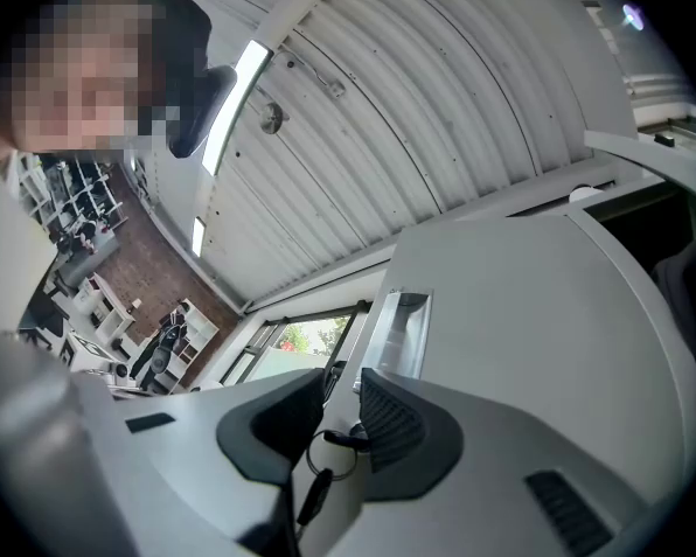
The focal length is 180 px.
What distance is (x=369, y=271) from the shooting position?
150.4 cm

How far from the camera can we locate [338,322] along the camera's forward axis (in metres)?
1.881

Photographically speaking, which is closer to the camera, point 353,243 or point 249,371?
point 353,243

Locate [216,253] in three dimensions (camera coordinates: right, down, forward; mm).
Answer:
(-2698, -522, 3131)

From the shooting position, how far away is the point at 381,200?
4.317 feet

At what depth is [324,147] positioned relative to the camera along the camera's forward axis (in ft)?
3.878

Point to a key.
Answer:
(349, 439)

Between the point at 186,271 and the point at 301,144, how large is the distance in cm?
420.9

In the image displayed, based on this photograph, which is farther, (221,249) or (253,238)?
(221,249)

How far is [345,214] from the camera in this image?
151.8 cm

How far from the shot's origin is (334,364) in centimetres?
122.5

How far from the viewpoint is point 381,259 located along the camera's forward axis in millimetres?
1452

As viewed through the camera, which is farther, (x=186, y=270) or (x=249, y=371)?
(x=186, y=270)

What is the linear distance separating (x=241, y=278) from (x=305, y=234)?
236.0 centimetres

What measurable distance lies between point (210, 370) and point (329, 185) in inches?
143.05

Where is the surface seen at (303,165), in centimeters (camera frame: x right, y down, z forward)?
(-37.9, -96.6, 133.9)

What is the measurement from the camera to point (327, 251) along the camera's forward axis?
1.909 metres

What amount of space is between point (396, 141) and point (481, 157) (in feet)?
1.819
